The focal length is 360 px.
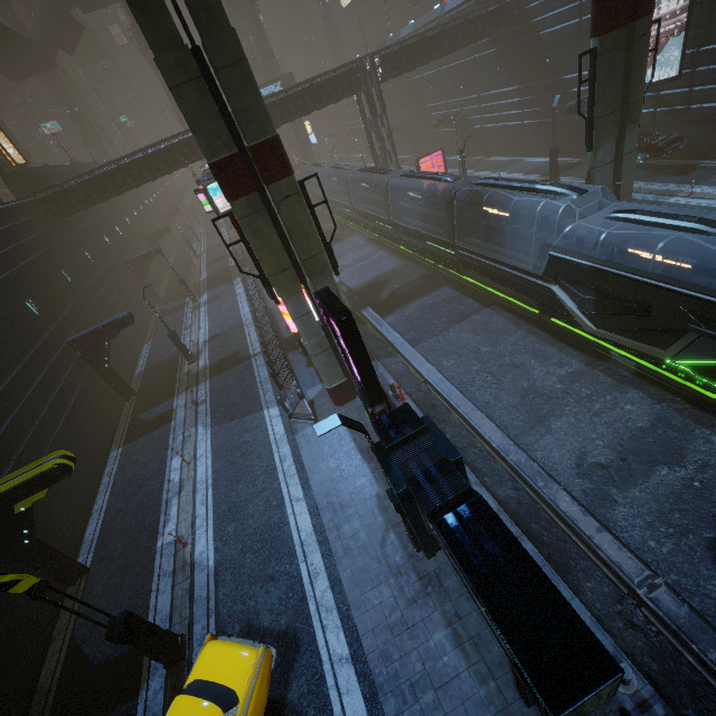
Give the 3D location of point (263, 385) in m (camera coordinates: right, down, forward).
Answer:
(-5.09, 1.48, 19.28)

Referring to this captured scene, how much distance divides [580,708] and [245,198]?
12.9 m

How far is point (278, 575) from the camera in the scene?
11.0 meters

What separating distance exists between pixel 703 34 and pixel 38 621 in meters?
41.0

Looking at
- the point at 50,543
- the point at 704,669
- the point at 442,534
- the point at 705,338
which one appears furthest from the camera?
the point at 50,543

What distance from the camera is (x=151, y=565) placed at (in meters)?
12.8

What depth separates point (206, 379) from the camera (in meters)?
21.8

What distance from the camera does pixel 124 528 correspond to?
14.6 meters

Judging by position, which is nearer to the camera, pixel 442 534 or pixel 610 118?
pixel 442 534

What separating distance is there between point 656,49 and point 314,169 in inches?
1501

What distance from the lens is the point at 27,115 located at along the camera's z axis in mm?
71688

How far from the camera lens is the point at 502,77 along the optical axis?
109 ft

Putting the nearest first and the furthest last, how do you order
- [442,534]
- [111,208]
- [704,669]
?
[442,534] < [704,669] < [111,208]

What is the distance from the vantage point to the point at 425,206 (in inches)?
865

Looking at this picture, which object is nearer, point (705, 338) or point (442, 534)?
point (442, 534)

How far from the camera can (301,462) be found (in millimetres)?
14172

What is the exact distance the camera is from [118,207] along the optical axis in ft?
137

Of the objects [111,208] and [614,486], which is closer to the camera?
[614,486]

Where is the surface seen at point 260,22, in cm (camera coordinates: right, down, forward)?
(-1483, -5075, 5422)

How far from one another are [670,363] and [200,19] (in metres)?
16.7

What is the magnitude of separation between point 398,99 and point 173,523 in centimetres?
5772

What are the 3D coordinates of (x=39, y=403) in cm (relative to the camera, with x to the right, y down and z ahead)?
(-1441, 205, 1620)

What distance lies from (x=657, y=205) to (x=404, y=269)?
49.9 feet
